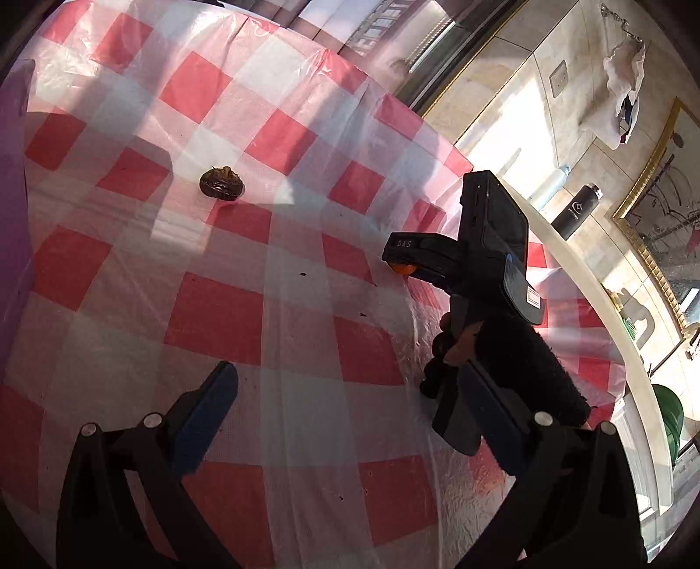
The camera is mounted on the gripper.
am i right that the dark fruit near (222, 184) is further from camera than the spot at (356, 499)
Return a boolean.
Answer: true
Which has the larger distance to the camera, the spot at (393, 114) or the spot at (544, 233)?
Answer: spot at (544, 233)
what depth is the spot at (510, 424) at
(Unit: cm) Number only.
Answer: 6.5
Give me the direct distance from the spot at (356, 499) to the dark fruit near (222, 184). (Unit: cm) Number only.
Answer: 25.3
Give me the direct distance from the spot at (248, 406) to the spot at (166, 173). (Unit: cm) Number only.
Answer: 21.5
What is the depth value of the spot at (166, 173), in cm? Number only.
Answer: 19.1
